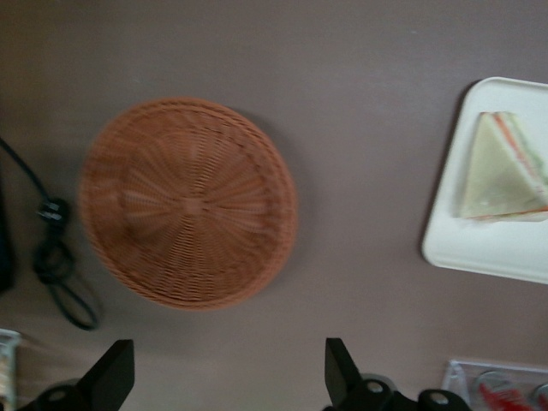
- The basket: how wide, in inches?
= 11.5
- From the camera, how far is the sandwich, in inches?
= 17.9
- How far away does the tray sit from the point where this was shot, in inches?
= 19.1
